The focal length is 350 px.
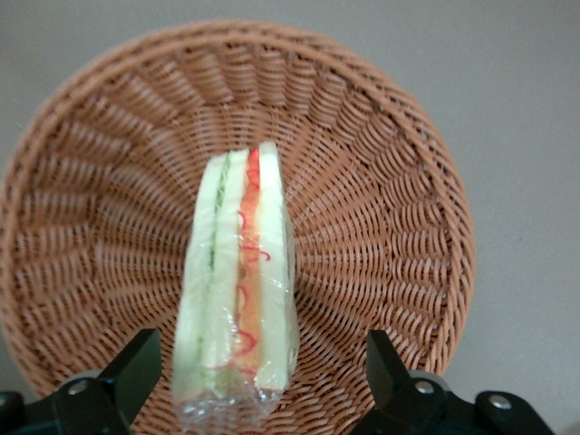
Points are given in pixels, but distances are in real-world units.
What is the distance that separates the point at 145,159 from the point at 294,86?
114 millimetres

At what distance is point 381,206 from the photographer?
253 mm

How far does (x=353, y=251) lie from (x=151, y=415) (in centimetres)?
18.2

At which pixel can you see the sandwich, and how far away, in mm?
(239, 281), 160 mm

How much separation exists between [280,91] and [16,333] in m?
0.223

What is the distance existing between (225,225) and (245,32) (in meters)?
0.113

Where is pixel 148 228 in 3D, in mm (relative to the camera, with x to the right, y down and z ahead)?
(-103, 5, 250)

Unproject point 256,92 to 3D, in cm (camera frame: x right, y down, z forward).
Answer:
(-2.5, -8.7, 23.7)

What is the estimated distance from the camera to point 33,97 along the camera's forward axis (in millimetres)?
251

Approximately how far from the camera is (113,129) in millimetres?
226

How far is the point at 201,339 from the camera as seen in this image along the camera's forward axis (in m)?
0.147

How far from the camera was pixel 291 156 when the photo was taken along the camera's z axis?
25.0 cm

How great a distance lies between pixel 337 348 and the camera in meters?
0.263

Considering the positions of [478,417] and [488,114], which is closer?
[478,417]

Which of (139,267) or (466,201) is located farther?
(139,267)

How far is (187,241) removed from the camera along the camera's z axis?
0.834 ft

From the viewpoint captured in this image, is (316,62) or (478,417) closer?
(478,417)

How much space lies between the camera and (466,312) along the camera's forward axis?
219mm
